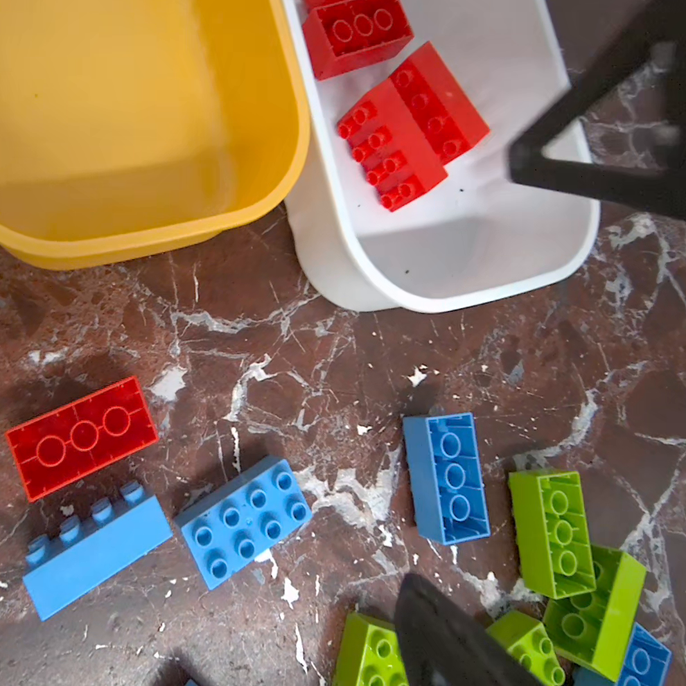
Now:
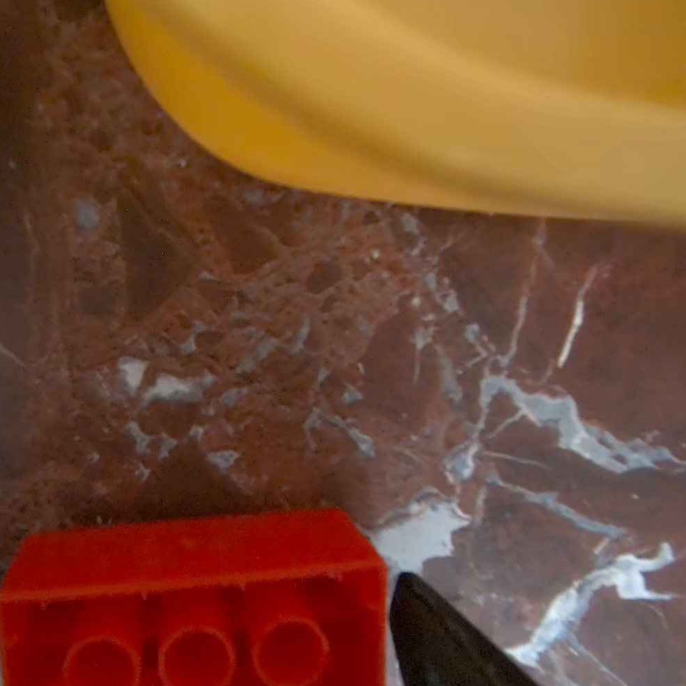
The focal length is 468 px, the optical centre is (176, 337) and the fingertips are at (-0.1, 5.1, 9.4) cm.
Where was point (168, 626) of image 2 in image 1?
[70, 425]
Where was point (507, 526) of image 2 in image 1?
[202, 367]
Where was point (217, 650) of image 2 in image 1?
[90, 428]
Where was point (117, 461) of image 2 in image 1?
[39, 393]
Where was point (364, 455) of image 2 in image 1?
[136, 358]
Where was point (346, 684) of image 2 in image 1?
[140, 426]
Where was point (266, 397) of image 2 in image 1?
[90, 348]
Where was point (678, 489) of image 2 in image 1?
[260, 332]
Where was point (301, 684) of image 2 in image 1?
[123, 431]
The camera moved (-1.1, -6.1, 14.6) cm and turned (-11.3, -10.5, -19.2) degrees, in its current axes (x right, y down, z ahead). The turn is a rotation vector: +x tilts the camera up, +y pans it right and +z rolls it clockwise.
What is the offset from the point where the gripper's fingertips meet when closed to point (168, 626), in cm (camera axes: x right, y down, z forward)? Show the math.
In image 1: (70, 425)
Lens distortion: small
Corrected for the turn = (70, 425) rotated by (11.3, 10.5, 19.2) degrees = (150, 308)
Parallax in y = 308 - 626 = -318 px
Pixels from centre = 308 - 337 = -29 px
Depth = (focal length × move down - pixels from centre × move ahead) / parallax = (468 × (-6.1) - (-29) × 14.6) / (-318) = (-2854.8 - (-423.4)) / (-318) = -2431.4 / (-318) = 7.6 cm
Right of the camera ≈ -0.1 cm
Down from the camera ≈ 4.4 cm
Offset = (right, down, depth) - fingertips = (-0.1, 4.4, 7.6) - (-0.1, 5.1, 9.4) = (0.0, -0.7, -1.8) cm
Between the fingers? maybe
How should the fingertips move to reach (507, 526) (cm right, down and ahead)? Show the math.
In image 1: (202, 367)
Lens distortion: small
Corrected for the turn = (202, 367) rotated by (11.3, 10.5, 19.2) degrees = (293, 297)
Parallax in y = 297 - 526 = -229 px
Pixels from centre = 297 - 337 = -40 px
Depth = (focal length × move down - pixels from centre × move ahead) / parallax = (468 × (-6.1) - (-40) × 14.6) / (-229) = (-2854.8 - (-584)) / (-229) = -2270.8 / (-229) = 9.9 cm
Right of the camera ≈ 7.0 cm
Down from the camera ≈ 3.8 cm
Offset = (right, down, depth) - fingertips = (7.0, 3.8, 9.9) - (-0.1, 5.1, 9.4) = (7.1, -1.3, 0.5) cm
Between the fingers? no
